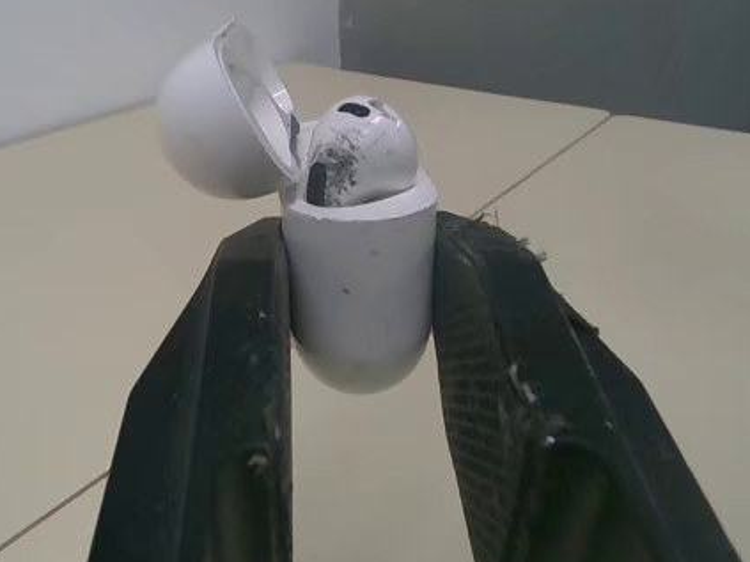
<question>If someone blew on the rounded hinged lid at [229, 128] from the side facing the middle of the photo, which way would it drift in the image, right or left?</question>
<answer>left</answer>
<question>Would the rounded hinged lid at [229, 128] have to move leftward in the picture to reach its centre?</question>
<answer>no</answer>
